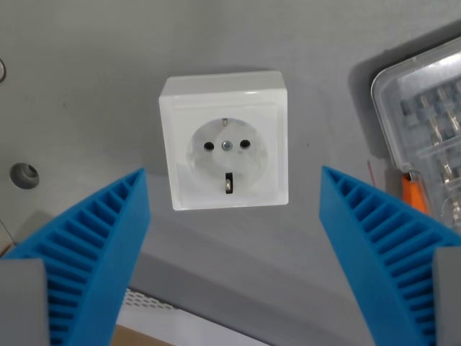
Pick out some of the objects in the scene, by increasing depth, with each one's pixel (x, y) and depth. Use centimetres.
- white power socket: [225, 135], 22.9 cm
- clear plastic case: [417, 100], 23.8 cm
- metal screwdriver bit: [436, 138], 24.4 cm
- metal screwdriver bit: [447, 175], 25.1 cm
- orange plastic part: [413, 194], 25.7 cm
- white perforated panel: [132, 298], 29.7 cm

